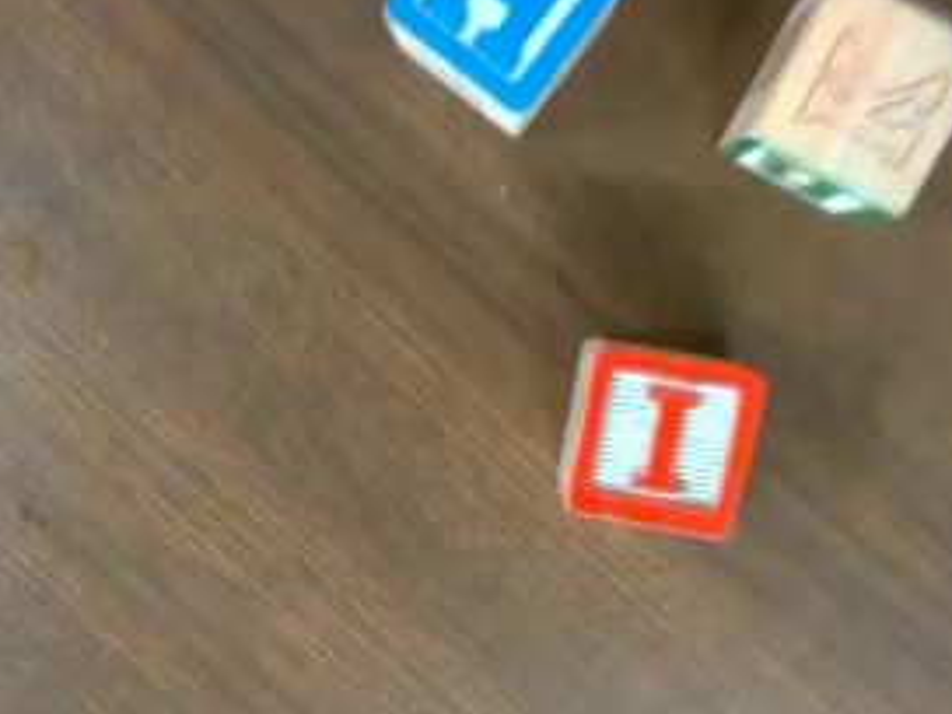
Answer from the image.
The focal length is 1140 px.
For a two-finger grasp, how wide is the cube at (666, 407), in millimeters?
33 millimeters.

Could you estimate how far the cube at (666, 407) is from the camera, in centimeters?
19.8 centimeters.

